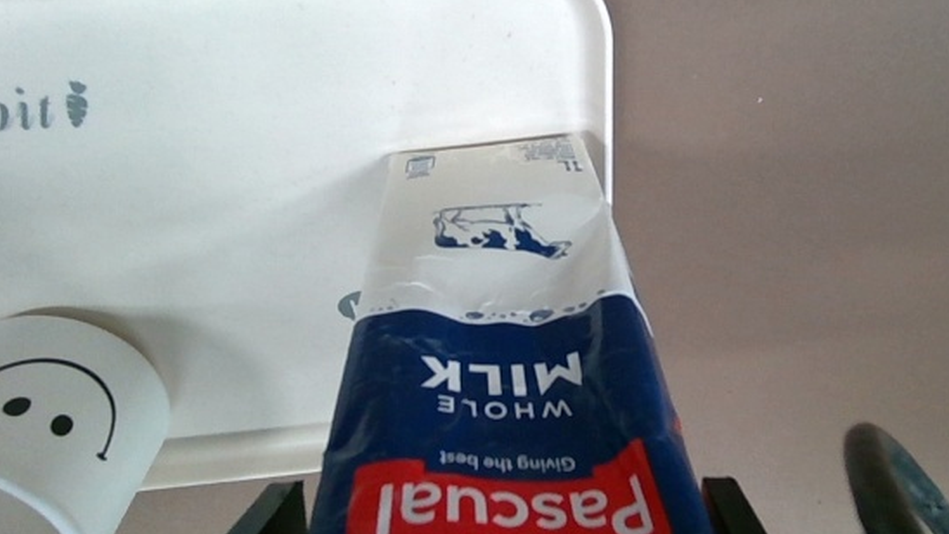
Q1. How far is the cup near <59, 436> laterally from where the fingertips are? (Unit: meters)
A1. Approximately 0.158m to the left.

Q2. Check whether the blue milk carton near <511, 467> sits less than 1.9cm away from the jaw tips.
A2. No.

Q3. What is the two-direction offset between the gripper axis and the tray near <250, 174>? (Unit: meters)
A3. It's 0.104m to the left and 0.076m up.

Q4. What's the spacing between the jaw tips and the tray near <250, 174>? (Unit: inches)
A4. I estimate 6.5in.

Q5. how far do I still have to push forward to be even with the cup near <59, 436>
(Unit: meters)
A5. 0.067m ahead.

